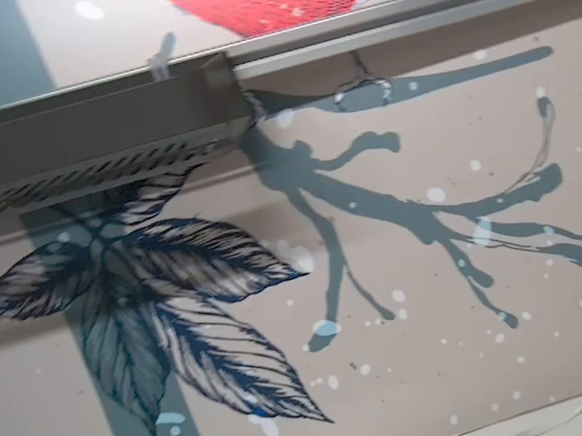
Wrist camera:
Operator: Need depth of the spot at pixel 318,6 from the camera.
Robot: Maybe 59.9 centimetres.
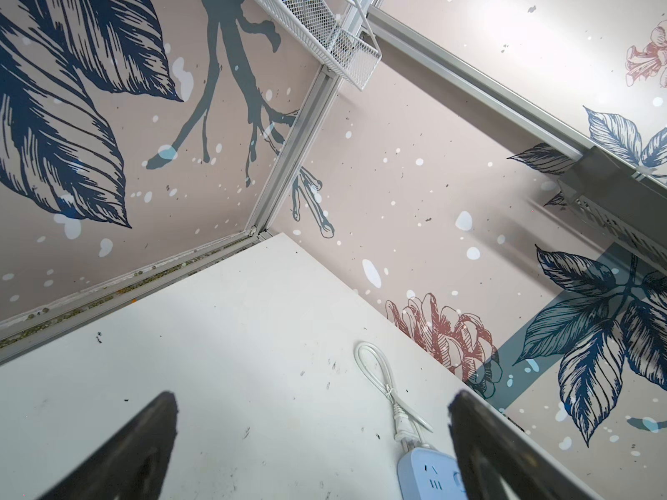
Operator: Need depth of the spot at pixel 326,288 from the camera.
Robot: Maybe 56.2 centimetres.
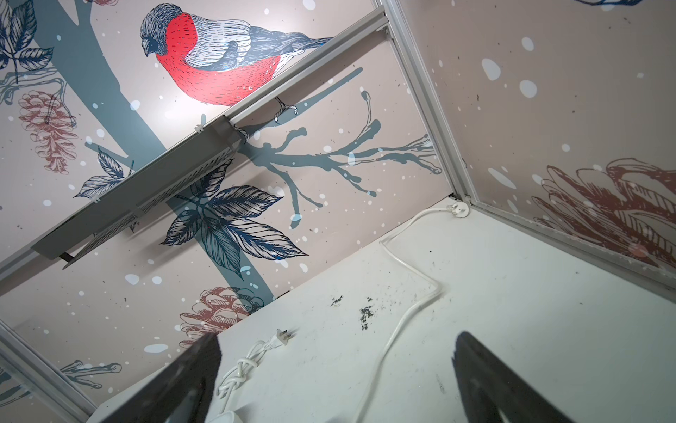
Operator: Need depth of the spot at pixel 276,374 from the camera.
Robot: Maybe 40.5 centimetres.
